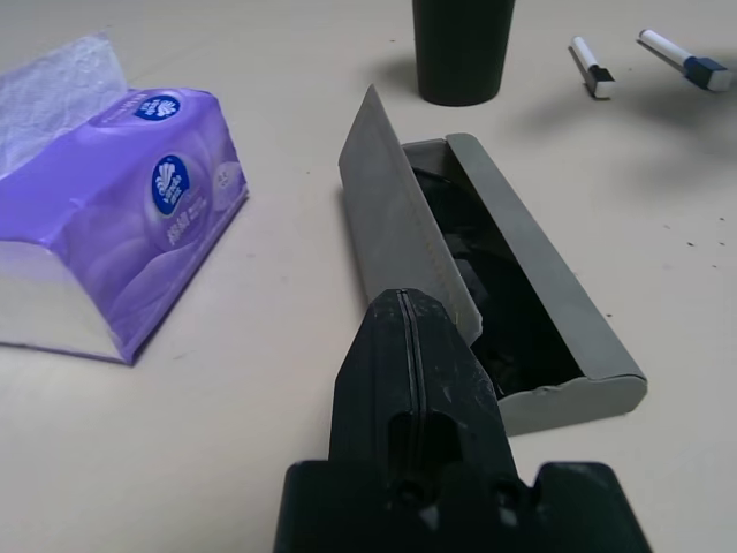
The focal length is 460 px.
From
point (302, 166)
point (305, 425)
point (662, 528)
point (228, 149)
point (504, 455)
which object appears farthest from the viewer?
point (302, 166)

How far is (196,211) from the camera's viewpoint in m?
0.21

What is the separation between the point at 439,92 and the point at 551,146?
9.3 centimetres

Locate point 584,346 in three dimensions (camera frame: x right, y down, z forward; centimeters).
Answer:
(6.6, 2.1, 13.9)

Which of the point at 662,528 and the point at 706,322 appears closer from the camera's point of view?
the point at 662,528

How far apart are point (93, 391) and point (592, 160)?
0.897ft

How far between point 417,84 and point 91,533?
0.34 metres

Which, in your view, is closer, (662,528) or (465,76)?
(662,528)

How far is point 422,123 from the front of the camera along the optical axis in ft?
1.01

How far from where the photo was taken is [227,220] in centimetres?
23.7

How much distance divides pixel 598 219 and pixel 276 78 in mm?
299

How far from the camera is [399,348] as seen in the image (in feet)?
0.31

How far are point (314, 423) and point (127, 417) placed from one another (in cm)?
7.1

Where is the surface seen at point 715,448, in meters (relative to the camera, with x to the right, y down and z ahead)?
(0.106, 0.052, 0.137)

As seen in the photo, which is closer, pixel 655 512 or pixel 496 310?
pixel 655 512

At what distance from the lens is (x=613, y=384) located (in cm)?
13.4

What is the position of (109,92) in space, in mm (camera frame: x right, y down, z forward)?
(-120, -87, 210)

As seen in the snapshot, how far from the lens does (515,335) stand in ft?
0.49

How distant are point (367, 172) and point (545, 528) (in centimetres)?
15.9

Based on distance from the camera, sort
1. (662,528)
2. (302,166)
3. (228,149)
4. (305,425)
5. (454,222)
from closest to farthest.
1. (662,528)
2. (305,425)
3. (454,222)
4. (228,149)
5. (302,166)

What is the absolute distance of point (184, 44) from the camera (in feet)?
1.64

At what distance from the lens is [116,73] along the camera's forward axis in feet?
0.71

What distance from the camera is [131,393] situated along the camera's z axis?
0.17 meters
